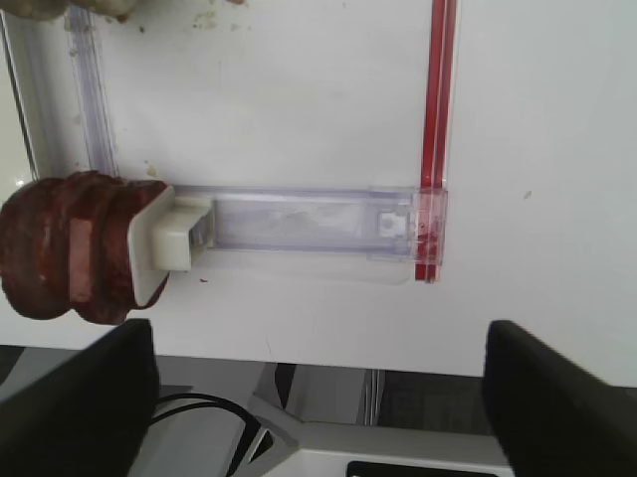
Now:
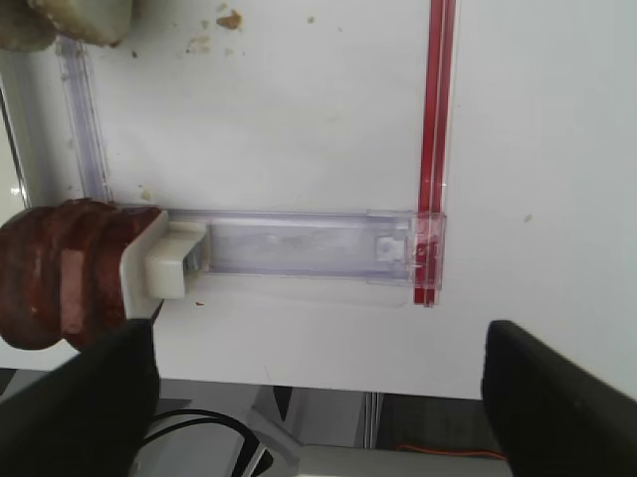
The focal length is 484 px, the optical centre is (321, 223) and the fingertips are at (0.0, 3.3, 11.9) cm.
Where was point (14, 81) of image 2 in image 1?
[24, 52]
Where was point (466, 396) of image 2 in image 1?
[466, 373]
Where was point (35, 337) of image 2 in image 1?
[43, 305]
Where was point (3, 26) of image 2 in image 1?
out of view
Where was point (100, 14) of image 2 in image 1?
out of view
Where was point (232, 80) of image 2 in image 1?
[238, 56]
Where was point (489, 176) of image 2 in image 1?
[489, 153]
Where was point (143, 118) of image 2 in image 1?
[150, 94]
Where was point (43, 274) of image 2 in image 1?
[52, 242]
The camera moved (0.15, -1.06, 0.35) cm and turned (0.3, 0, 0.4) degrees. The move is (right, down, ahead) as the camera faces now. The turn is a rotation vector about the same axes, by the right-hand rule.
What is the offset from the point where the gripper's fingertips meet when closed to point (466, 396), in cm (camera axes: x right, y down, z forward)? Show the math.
Match in image 1: (466, 373)
Lens distortion: small
With the camera's turn undone = (466, 373) rotated by (-0.3, 0, -0.4) degrees = (467, 375)
Parallax in y = 375 - 396 = -21 px
Pixels from centre = 375 - 223 = 152 px
Depth = (focal length × move down - pixels from centre × move ahead) / parallax = (484 × (-1.06) - 152 × 0.35) / (-21) = (-513.04 - 53.2) / (-21) = -566.24 / (-21) = 27.0 cm
Right of the camera ≈ 8.0 cm
Down from the camera ≈ 9.5 cm
Offset = (right, down, depth) - fingertips = (8.0, 9.5, 27.0) - (0.0, 3.3, 11.9) = (8.0, 6.2, 15.1) cm
Would closing now pinch that exact spot? no
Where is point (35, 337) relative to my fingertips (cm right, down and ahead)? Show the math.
Match in image 1: (43, 305)
Lens distortion: small
With the camera's turn undone = (43, 305) rotated by (-0.3, 0, -0.4) degrees = (43, 310)
Parallax in y = 310 - 337 = -27 px
Pixels from centre = 310 - 223 = 87 px
Depth = (focal length × move down - pixels from centre × move ahead) / parallax = (484 × (-1.06) - 87 × 0.35) / (-27) = (-513.04 - 30.45) / (-27) = -543.49 / (-27) = 20.1 cm
Right of the camera ≈ -11.7 cm
Down from the camera ≈ 4.7 cm
Offset = (right, down, depth) - fingertips = (-11.7, 4.7, 20.1) - (0.0, 3.3, 11.9) = (-11.7, 1.4, 8.2) cm
Would closing now pinch that exact spot? no
